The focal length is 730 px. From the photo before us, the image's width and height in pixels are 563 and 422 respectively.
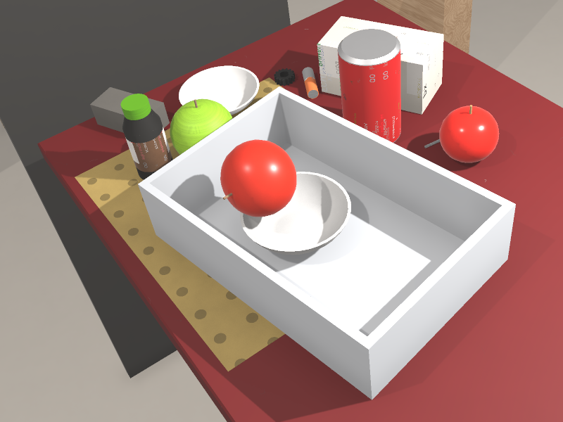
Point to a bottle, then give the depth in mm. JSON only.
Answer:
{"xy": [144, 135], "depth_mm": 795}

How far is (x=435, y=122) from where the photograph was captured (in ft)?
2.808

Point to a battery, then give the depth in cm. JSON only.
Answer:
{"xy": [310, 83], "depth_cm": 91.5}

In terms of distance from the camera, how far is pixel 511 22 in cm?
247.7

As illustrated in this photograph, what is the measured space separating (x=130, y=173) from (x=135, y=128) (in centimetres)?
8.2

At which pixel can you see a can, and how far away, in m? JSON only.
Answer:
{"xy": [371, 81], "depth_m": 0.763}

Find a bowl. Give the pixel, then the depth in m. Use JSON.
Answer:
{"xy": [302, 217], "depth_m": 0.762}

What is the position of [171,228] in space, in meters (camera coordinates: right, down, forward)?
(-0.110, 0.017, 0.732)

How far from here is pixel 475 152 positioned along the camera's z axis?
2.515 feet

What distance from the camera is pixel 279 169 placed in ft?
2.272

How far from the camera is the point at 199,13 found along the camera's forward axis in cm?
122.8

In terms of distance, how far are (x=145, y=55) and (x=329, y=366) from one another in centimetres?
74.7

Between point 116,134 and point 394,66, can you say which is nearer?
point 394,66

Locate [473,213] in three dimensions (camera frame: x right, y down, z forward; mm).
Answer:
(180, 2, 683)

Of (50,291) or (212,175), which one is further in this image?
(50,291)

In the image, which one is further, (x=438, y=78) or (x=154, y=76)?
(x=154, y=76)

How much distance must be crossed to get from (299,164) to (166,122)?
0.634 feet

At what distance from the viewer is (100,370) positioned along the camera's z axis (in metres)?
1.686

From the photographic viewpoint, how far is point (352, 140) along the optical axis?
0.758 meters

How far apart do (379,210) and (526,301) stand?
0.575ft

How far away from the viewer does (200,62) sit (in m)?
1.285
